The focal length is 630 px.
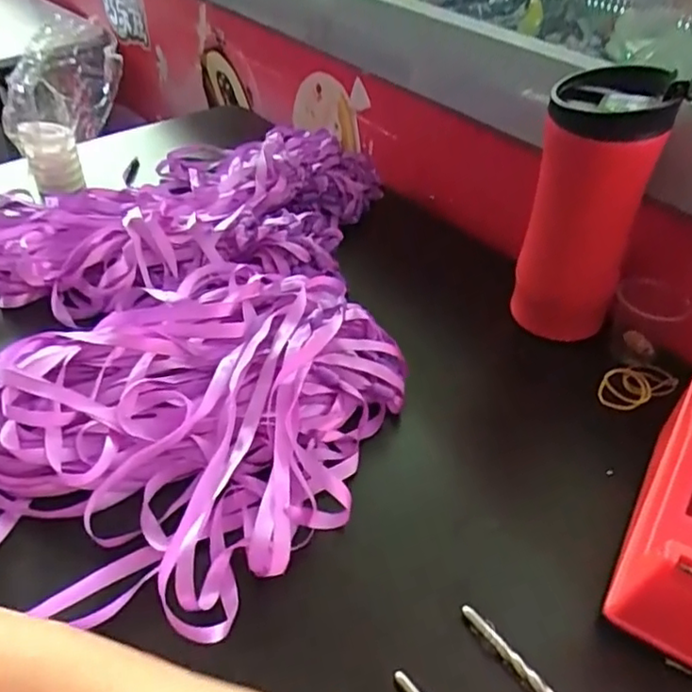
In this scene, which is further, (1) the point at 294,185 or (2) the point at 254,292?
(1) the point at 294,185

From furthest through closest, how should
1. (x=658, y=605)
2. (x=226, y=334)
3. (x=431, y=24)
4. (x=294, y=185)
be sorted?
1. (x=431, y=24)
2. (x=294, y=185)
3. (x=226, y=334)
4. (x=658, y=605)

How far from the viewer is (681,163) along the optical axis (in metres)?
0.498

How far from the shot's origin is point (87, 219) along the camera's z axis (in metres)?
0.563

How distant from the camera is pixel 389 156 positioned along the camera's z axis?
2.315 ft

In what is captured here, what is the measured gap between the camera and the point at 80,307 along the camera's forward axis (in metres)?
0.507

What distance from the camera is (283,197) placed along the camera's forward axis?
0.592 meters

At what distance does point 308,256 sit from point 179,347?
15.0 cm

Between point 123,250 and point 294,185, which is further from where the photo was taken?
point 294,185

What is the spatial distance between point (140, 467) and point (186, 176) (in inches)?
15.25

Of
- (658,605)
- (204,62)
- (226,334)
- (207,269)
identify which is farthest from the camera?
(204,62)

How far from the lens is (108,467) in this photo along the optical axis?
0.375m

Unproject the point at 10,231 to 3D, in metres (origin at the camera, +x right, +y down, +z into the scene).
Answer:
(-0.290, -0.099, 0.533)

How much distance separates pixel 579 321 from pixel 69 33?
555 mm

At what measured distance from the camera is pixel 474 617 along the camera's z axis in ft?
1.089

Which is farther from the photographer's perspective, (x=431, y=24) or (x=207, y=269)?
(x=431, y=24)

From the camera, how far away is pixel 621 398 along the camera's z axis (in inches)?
18.28

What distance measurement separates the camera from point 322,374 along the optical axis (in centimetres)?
42.5

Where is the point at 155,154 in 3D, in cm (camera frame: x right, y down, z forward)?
(-25.7, -25.8, 83.0)

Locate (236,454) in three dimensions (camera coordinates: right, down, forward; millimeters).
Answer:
(-66, 65, 375)

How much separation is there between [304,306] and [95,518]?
197 millimetres

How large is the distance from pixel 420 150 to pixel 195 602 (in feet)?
1.634

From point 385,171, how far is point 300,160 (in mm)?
143
